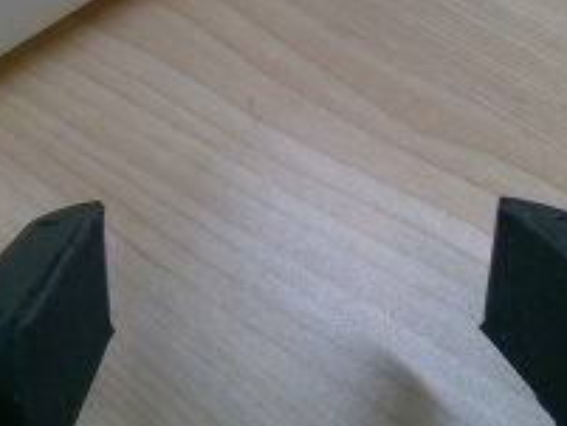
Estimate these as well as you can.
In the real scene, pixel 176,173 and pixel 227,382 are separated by 1.9 inches, point to point.
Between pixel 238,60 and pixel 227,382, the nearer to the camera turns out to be pixel 227,382.
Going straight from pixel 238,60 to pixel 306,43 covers 0.8 inches.
